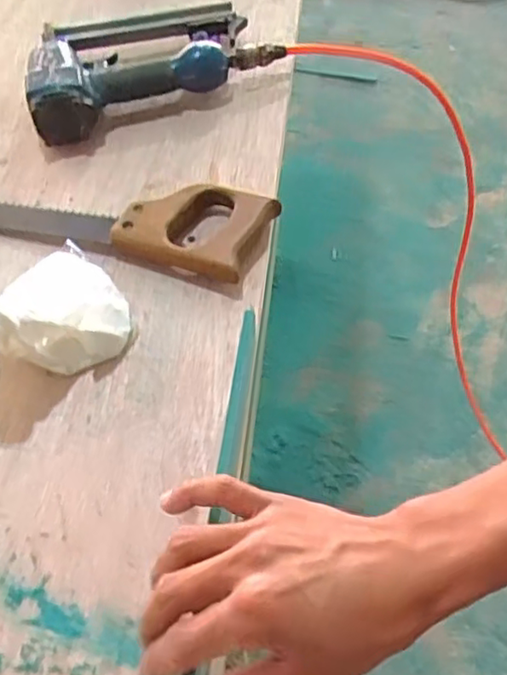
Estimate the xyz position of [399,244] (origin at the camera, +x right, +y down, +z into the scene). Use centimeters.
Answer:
(36.3, -23.2, 160.1)

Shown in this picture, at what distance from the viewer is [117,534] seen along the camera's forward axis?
41.1cm

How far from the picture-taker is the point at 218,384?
47.1 centimetres

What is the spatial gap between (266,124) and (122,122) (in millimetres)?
145

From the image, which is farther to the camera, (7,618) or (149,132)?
(149,132)

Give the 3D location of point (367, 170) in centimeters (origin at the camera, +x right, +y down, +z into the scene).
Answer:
(31.6, -46.3, 177.6)

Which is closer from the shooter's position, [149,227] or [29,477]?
[29,477]

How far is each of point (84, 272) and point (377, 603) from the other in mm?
324

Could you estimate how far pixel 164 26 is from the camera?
0.675 m

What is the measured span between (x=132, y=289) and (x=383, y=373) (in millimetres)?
957

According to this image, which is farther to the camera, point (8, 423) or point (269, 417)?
point (269, 417)

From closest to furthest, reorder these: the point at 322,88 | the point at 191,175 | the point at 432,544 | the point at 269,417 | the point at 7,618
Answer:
the point at 432,544 → the point at 7,618 → the point at 191,175 → the point at 269,417 → the point at 322,88

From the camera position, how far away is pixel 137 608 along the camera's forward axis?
1.276 feet

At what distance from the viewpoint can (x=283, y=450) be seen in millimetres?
1313

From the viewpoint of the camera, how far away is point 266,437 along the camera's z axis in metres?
1.317

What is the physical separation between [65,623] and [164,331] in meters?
0.213

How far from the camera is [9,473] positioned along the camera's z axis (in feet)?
1.434

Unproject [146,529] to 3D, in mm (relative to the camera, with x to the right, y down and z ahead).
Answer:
(-67, 122, 411)

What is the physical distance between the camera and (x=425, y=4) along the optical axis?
219.9 cm

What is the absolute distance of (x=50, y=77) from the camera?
59.3 centimetres

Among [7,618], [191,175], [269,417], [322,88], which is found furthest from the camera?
[322,88]

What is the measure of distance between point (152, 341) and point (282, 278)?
3.419 feet

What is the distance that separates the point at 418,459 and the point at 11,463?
99.4 cm
